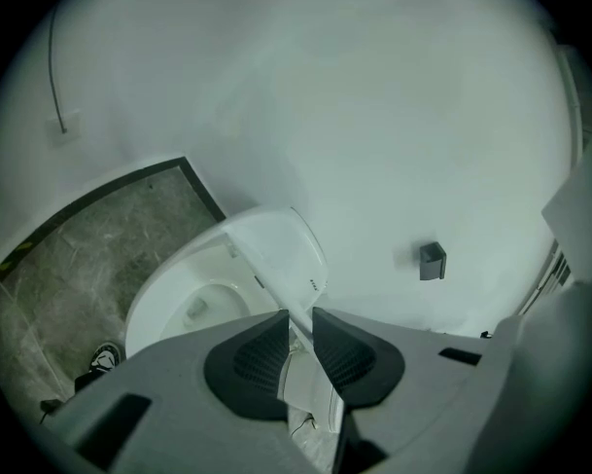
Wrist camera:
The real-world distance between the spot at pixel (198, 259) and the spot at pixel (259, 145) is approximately 20.2 inches.
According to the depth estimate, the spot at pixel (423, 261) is 22.5 inches from the camera.
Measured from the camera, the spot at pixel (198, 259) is 12.3 inches away.
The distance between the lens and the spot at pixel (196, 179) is 28.6 inches.
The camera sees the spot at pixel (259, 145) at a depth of 22.0 inches.
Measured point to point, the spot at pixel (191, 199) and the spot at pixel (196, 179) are 4.7 inches apart.
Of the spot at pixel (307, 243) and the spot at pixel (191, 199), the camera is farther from the spot at pixel (191, 199).
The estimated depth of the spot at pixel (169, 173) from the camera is 25.6 inches.
